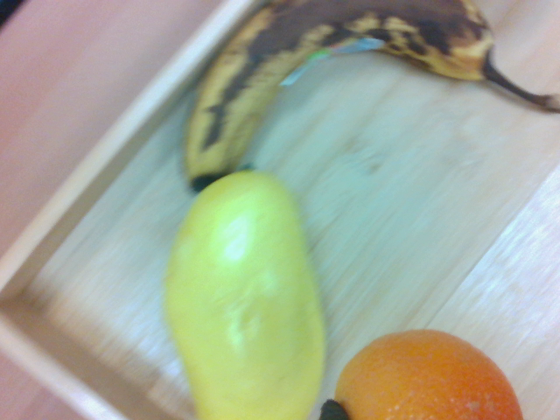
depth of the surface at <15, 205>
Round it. 25 cm.
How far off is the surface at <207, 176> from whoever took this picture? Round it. 23 cm.
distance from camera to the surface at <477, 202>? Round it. 25 cm.
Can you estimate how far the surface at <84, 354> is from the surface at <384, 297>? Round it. 14 cm.
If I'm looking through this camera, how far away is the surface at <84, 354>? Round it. 24 cm.
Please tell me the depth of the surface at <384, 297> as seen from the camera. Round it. 25 cm.
